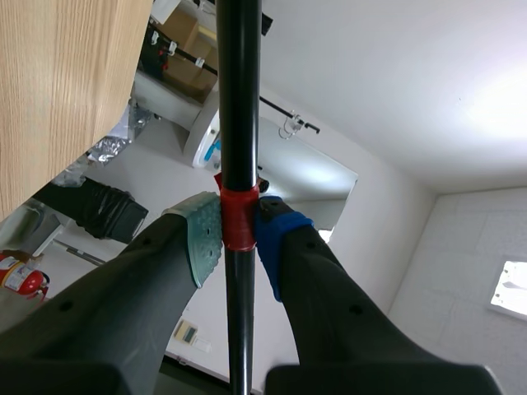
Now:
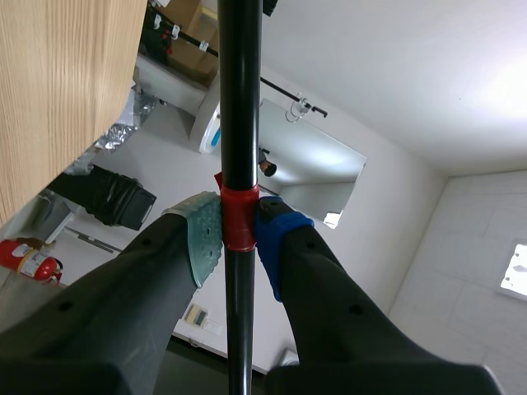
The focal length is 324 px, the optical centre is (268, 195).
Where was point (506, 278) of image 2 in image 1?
[496, 295]
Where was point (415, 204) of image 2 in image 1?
[406, 221]
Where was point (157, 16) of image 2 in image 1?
[155, 32]
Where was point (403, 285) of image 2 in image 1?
[395, 303]
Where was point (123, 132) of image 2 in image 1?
[116, 144]
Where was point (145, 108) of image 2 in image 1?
[140, 122]
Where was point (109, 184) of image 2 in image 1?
[101, 196]
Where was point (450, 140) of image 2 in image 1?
[439, 158]
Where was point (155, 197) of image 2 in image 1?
[147, 211]
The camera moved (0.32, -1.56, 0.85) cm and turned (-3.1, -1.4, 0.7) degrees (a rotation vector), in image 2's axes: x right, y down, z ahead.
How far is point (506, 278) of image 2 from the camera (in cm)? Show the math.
Match in image 1: (496, 295)
Lens distortion: small
Corrected for the turn = (496, 295) rotated by (3.1, 1.4, -0.7) degrees = (506, 275)
Shift in y = 275 − 278 = -3 px, too small to triangulate
Estimated depth ≈ 180.4 cm
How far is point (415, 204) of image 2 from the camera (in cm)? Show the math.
Match in image 1: (406, 221)
Lens distortion: small
Corrected for the turn = (406, 221) rotated by (3.1, 1.4, -0.7) degrees = (415, 202)
Shift in y = 202 − 204 = -2 px, too small to triangulate
Estimated depth ≈ 260.8 cm
